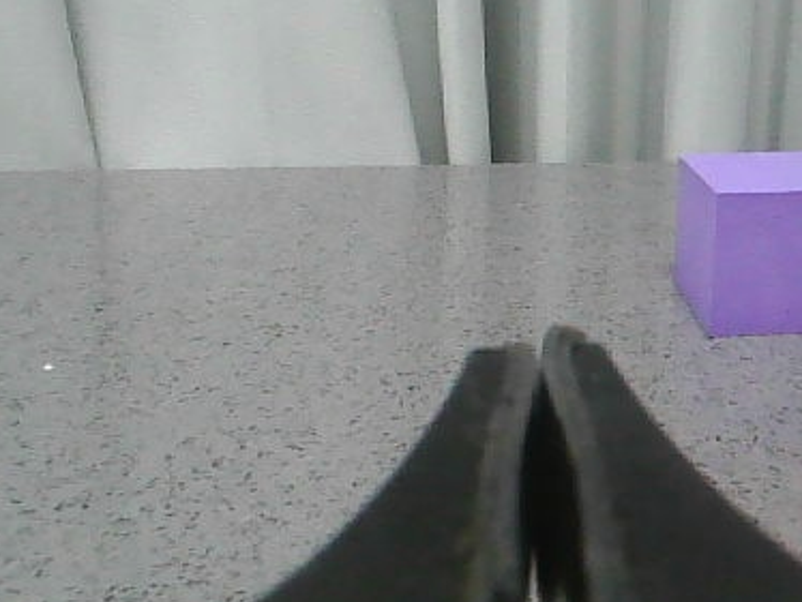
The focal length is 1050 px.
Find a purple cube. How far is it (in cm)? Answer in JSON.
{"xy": [773, 223], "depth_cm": 40.5}
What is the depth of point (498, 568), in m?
0.076
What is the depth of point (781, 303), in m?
0.415
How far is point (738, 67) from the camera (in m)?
0.679
